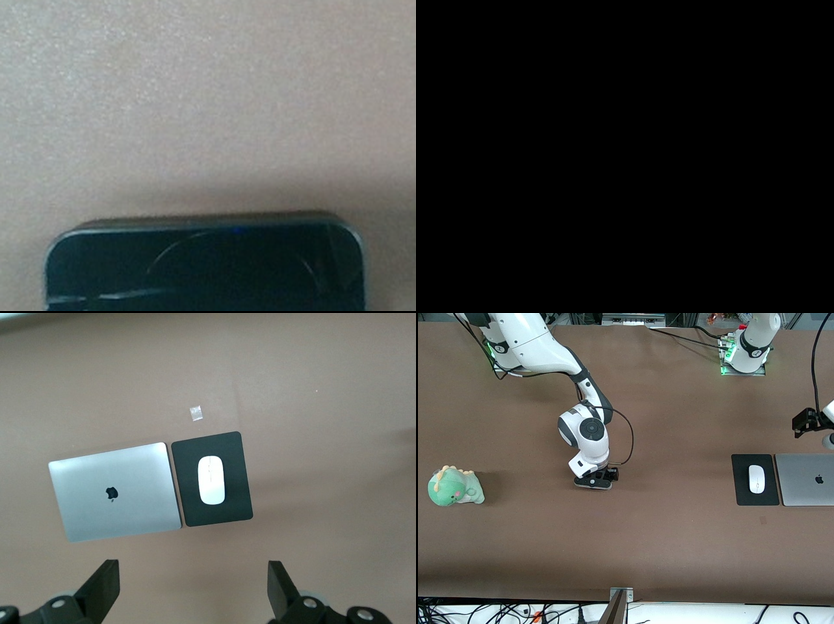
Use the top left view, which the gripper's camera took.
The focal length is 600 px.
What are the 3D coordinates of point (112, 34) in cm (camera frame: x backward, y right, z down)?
(-15.1, -2.4, -3.1)

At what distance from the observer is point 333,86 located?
0.482 feet

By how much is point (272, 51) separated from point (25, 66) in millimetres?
62

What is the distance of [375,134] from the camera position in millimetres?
146

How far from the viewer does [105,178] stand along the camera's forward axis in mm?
152

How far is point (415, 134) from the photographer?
5.73 inches

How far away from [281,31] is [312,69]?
0.041 ft

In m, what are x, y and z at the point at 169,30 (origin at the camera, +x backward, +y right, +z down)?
(-0.150, -0.009, -0.032)

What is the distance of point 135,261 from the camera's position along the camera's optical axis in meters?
0.137

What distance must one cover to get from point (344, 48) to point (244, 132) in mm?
33

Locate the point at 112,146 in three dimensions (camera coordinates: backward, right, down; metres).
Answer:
(-0.152, -0.023, -0.002)

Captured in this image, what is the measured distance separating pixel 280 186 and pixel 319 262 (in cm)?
2.4

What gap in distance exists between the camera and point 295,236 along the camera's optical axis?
0.434 ft

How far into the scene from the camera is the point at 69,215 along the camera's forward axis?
0.502ft

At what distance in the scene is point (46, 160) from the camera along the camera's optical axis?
15.3 cm

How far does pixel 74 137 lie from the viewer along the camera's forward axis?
0.152m

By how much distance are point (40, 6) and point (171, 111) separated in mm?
42

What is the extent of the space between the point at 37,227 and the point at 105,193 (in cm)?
1.9
